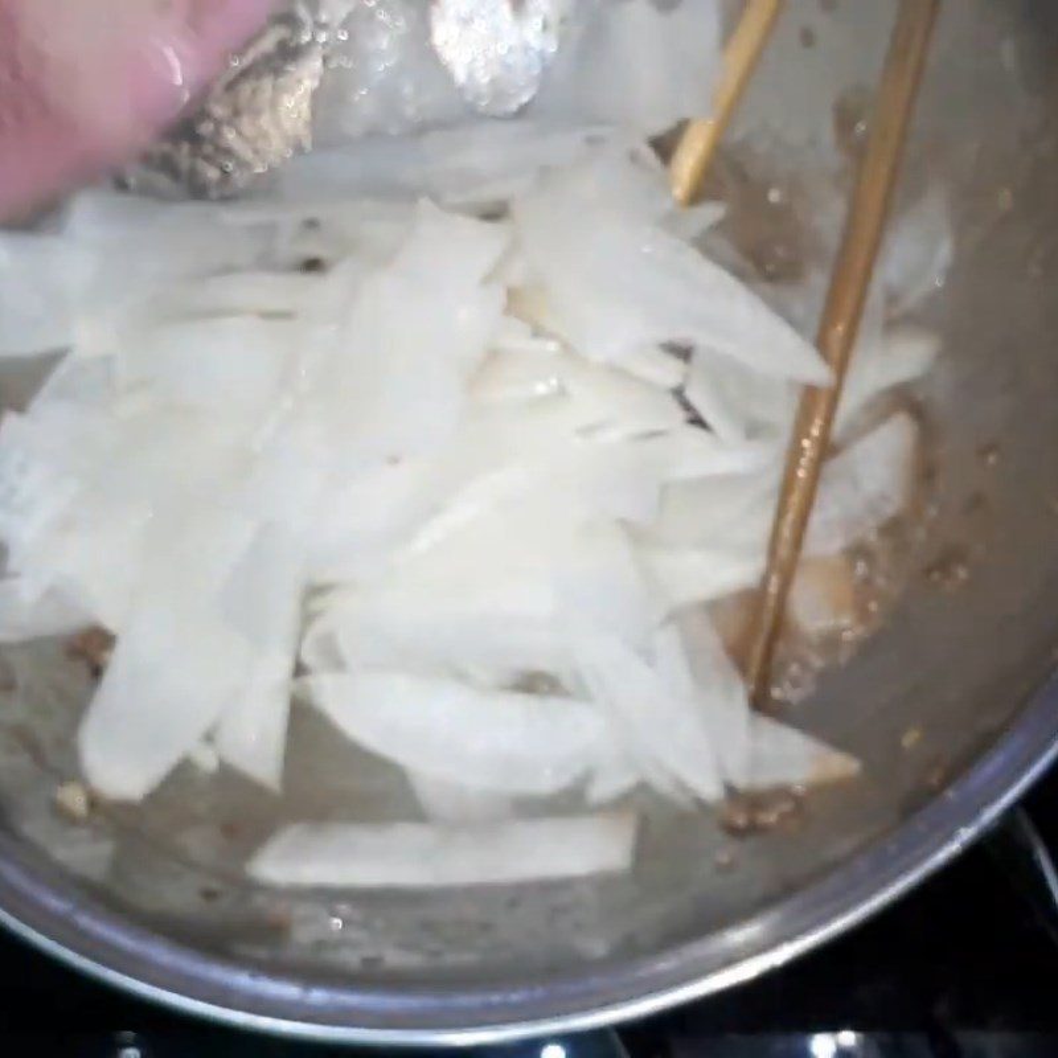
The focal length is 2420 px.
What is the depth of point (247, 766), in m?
0.478
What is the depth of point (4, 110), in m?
0.533
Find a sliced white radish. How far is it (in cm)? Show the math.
Pixel: (445, 853)
Opposite edges: (249, 864), (632, 845)
Apparent size = √((632 - 249)² + (864 - 845)²) = 383 px
Real size ≈ 7.3 cm
Depth = focal length · real size / apparent size = 2420 · 7.3 / 383 = 46.1 cm
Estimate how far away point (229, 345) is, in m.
0.483
